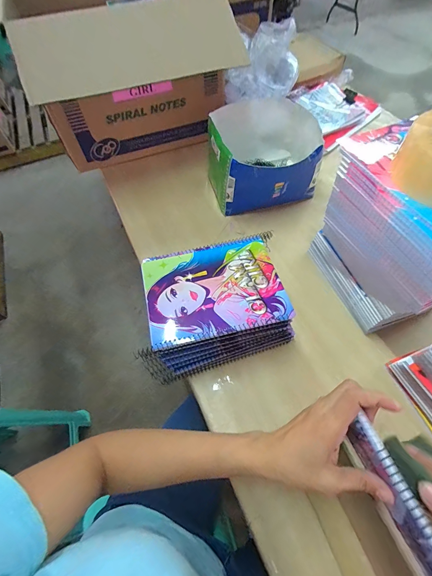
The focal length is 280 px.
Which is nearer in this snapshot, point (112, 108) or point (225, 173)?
point (225, 173)

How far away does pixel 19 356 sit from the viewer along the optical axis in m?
1.576

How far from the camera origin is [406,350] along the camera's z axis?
461 mm

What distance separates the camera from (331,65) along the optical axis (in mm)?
940

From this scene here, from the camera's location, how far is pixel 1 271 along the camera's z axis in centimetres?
170.7

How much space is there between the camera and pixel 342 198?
1.328 ft

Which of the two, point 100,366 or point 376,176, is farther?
point 100,366

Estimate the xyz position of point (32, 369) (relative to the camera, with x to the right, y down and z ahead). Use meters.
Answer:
(-1.010, 0.455, 1.515)

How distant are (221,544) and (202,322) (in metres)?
0.458

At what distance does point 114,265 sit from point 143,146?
1197mm

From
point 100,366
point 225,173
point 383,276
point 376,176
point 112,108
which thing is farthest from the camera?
point 100,366

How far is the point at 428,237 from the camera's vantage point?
0.305 metres

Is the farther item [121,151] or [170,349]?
[121,151]

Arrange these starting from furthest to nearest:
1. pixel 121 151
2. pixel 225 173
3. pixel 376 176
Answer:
1. pixel 121 151
2. pixel 225 173
3. pixel 376 176

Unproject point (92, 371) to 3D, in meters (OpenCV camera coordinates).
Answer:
(-0.665, 0.450, 1.479)

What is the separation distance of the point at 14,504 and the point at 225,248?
376mm

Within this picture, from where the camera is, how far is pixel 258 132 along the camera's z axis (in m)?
0.695

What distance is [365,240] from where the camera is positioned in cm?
39.7

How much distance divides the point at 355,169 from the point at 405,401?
343mm

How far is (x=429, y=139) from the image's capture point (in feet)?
1.039

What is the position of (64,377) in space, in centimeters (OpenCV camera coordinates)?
(-81.7, 48.5, 148.3)

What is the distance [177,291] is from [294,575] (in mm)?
375

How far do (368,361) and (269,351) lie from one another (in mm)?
163
